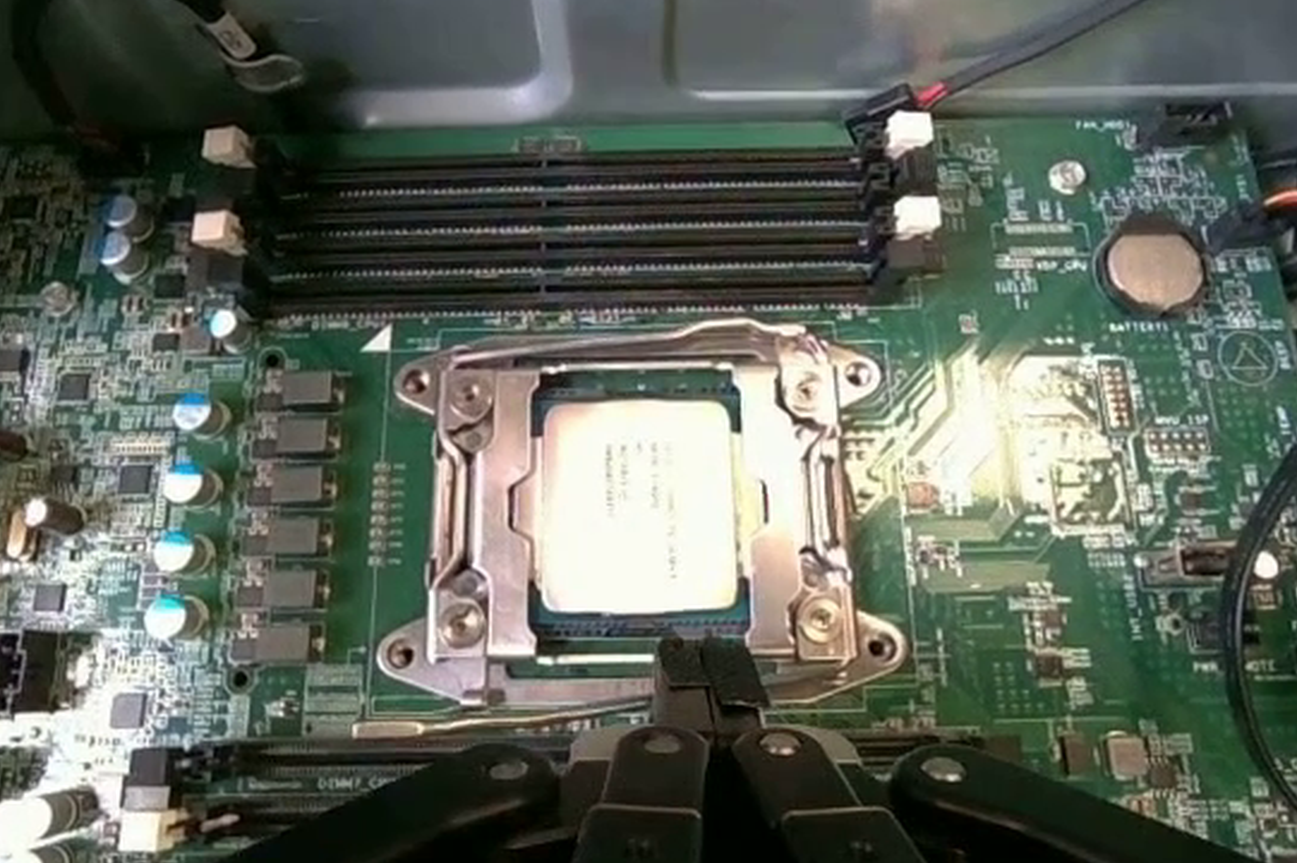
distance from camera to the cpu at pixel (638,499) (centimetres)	19.0
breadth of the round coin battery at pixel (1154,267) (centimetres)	2.3
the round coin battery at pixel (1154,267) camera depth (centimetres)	20.5
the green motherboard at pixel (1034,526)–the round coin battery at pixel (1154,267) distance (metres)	0.064
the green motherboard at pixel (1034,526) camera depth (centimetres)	19.4
